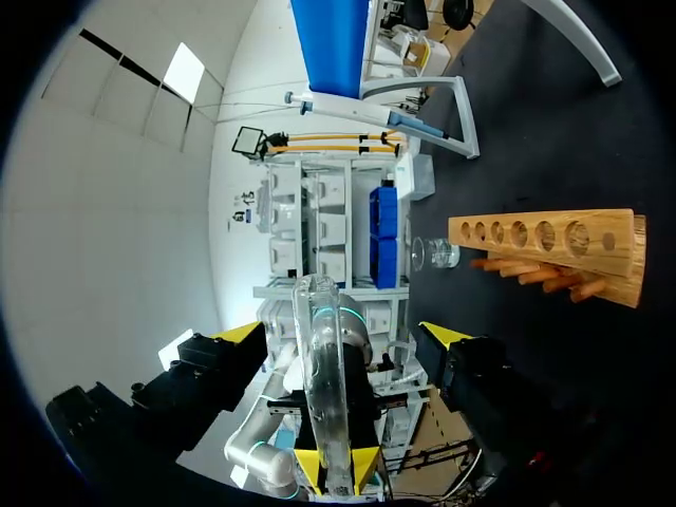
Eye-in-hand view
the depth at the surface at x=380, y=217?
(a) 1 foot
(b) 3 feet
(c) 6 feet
c
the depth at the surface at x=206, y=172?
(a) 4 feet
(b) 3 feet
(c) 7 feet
c
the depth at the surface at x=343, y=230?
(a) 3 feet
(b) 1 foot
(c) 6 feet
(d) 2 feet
c
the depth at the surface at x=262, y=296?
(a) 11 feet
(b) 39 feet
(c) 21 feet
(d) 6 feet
d
